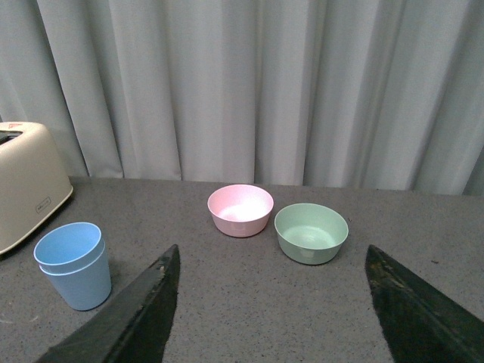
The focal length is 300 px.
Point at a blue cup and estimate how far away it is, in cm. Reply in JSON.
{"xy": [78, 245], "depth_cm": 41.5}
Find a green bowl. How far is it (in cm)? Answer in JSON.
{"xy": [311, 230], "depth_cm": 54.5}
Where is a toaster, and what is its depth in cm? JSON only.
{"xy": [35, 187], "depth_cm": 53.7}
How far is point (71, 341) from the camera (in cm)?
6.0
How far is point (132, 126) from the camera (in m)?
0.633
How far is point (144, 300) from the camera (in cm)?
7.2
